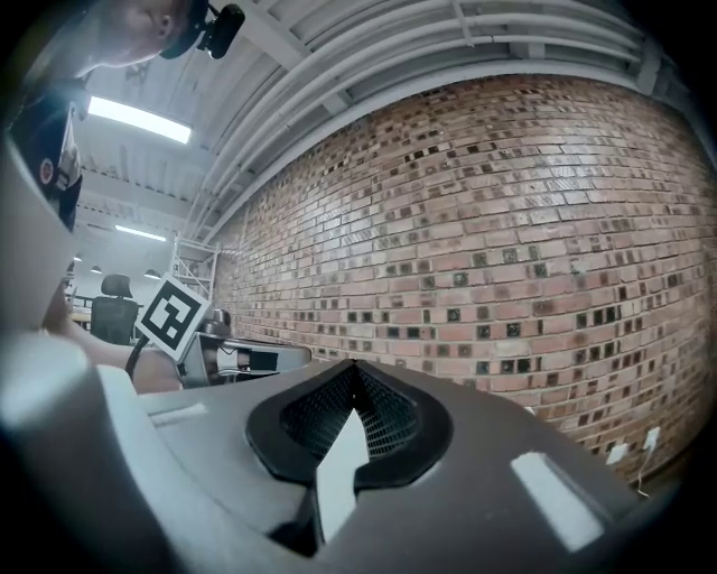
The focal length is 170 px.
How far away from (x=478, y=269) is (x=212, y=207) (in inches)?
131.87

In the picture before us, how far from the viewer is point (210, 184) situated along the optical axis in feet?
5.485

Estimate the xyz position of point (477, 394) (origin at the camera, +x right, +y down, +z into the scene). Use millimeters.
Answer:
(58, 54, 61)

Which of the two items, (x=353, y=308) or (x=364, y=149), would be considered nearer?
(x=353, y=308)

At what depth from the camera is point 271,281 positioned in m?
1.123

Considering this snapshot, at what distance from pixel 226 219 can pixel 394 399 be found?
3117 mm

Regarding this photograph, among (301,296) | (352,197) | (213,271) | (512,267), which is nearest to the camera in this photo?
(512,267)

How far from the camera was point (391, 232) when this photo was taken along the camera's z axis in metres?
0.686

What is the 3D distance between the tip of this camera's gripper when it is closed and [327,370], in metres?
0.018

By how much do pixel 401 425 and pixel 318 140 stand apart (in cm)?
164.6

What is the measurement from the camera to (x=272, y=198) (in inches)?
53.07

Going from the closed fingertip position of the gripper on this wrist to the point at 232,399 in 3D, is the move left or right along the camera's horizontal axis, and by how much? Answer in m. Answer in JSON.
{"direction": "left", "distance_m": 0.044}

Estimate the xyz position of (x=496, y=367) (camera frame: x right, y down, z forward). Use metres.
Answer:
(0.451, 0.279, 0.415)

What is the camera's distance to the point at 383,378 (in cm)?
8.2

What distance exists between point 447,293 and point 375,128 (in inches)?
41.29

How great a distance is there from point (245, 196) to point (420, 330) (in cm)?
241.7

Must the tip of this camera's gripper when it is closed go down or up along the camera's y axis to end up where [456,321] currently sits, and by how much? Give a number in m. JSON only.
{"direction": "down", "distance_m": 0.084}

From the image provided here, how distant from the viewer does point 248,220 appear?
1.604 metres

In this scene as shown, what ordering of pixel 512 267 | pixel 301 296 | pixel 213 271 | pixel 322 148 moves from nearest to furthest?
pixel 512 267 → pixel 301 296 → pixel 322 148 → pixel 213 271

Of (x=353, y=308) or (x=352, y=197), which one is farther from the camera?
(x=352, y=197)

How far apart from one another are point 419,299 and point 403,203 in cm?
41.1

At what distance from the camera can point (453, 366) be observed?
0.491m

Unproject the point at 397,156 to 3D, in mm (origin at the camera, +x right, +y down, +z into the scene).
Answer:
(203, -622, 723)

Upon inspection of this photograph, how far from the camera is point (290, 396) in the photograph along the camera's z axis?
0.062m

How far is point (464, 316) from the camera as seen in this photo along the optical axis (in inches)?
19.66

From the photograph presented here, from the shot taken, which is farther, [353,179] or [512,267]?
[353,179]

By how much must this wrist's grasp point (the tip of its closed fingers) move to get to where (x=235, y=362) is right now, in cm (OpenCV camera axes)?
(-11.8, 3.2, 3.6)
